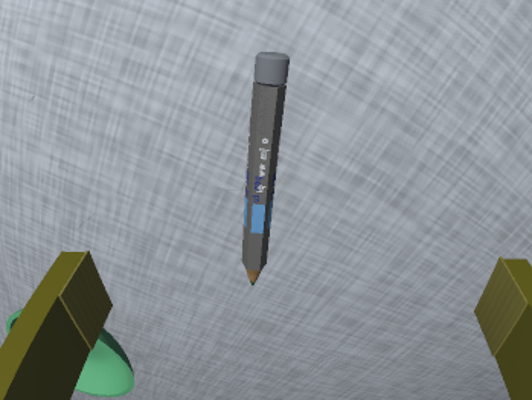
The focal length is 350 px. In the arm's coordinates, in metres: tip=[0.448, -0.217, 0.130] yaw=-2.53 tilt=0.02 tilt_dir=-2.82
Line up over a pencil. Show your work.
Pencil: pixel (262, 158)
Where the gripper would land: (292, 177)
Error right in the picture: about -0.010 m
Error up in the picture: about 0.013 m
Picture right, in the arm's axes = (cos(yaw), sin(yaw)) = (cos(-2.53), sin(-2.53)) = (-0.819, -0.574)
Picture up, in the arm's axes = (-sin(yaw), cos(yaw)) = (0.574, -0.819)
Move = error right * picture right + error up * picture up = -0.010 * (-0.819, -0.574) + 0.013 * (0.574, -0.819) = (0.016, -0.005) m
Target = tip + move = (0.448, -0.217) + (0.016, -0.005) = (0.464, -0.222) m
Length of the move = sqrt(0.016^2 + (-0.005)^2) = 0.017 m
Lined up to begin with (within 0.02 m)? 0.017 < 0.02, so yes
